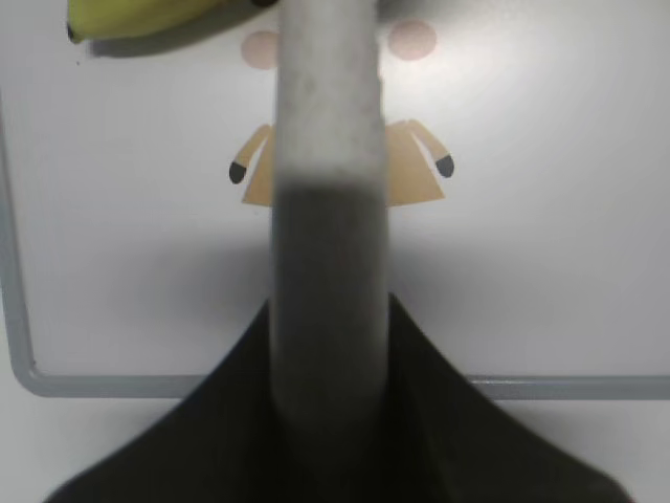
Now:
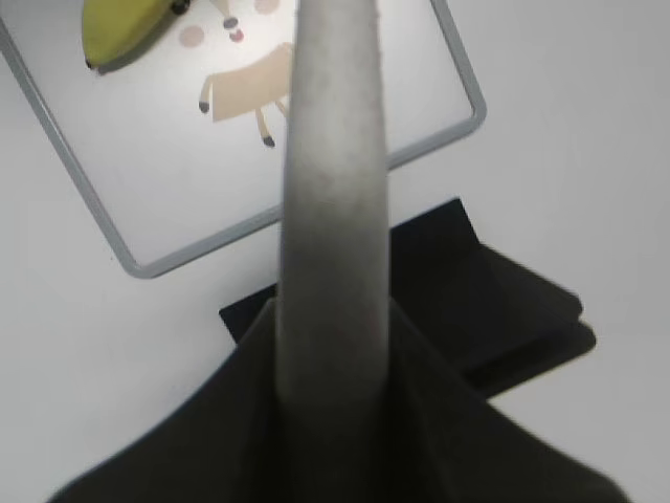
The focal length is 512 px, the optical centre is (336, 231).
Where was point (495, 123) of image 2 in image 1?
out of view
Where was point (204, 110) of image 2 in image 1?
[235, 178]
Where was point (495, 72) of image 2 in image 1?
out of view
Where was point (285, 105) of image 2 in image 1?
hidden
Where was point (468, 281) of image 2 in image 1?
out of view
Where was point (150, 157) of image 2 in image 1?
[121, 212]
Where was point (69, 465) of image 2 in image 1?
out of view
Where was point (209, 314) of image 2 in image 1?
hidden
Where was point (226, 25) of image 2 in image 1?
hidden
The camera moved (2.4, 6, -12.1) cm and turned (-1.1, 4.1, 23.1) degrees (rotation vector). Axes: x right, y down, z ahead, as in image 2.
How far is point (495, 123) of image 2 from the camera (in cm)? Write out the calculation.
In image 1: out of view, so can't triangulate
Depth ≈ 28.4 cm
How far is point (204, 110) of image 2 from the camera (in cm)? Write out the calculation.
In image 1: (235, 178)
Lens distortion: small
Corrected for the turn = (235, 178) rotated by (1.1, -4.1, -23.1) degrees = (182, 219)
Disparity in y = 219 - 110 = 109 px
Pixels from centre = 219 - 231 = -12 px
Depth = (focal length × move down - pixels from centre × move ahead) / disparity = (512 × 6 - (-12) × (-12.1)) / 109 = (3072 - 145.2) / 109 = 2926.8 / 109 = 26.9 cm
